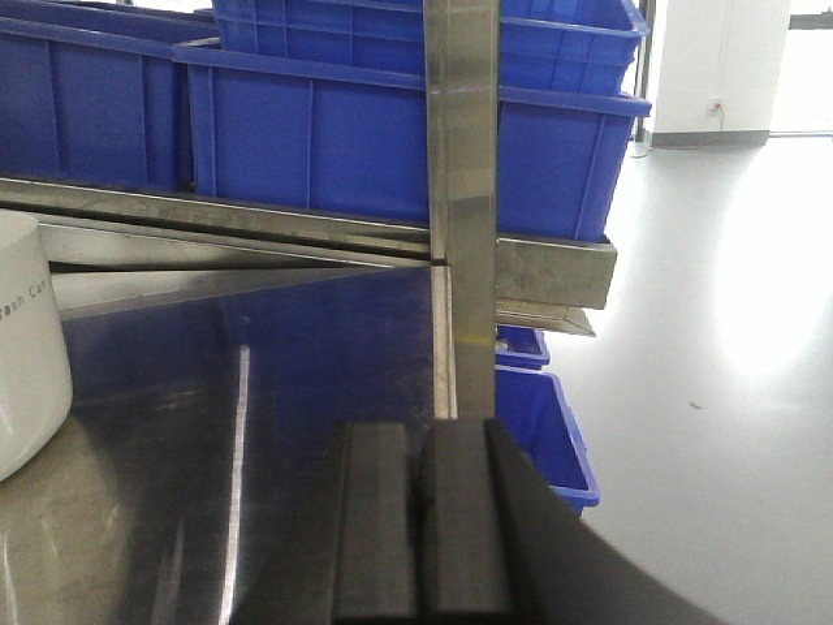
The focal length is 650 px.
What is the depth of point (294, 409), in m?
0.40
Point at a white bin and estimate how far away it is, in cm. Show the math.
Location: (27, 344)
Opposite edges: (36, 219), (36, 453)
Span in pixels = 453 - 219 = 234 px
Real span: about 12.8 cm
Depth = focal length * real span / span in pixels = 650 * 12.8 / 234 = 35.6 cm
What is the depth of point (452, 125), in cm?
56.8
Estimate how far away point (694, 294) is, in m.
2.54
